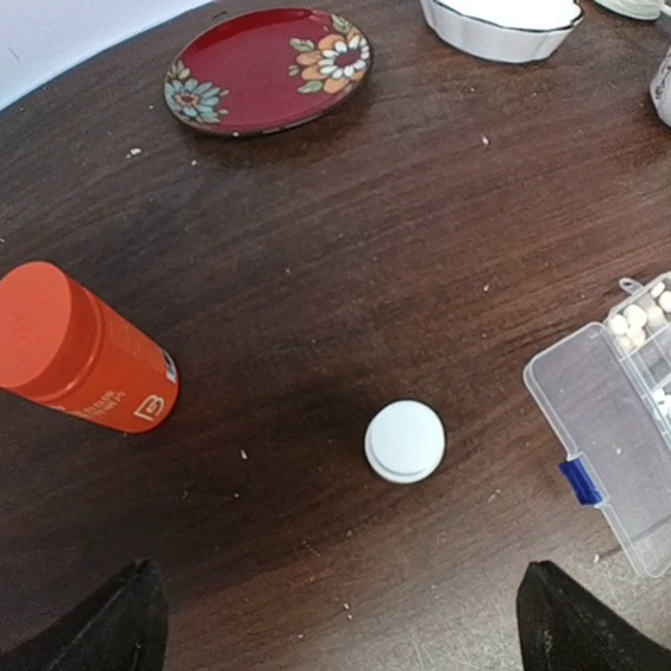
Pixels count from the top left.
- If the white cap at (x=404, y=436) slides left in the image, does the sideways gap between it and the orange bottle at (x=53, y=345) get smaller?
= yes
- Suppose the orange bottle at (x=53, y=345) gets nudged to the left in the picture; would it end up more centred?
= no
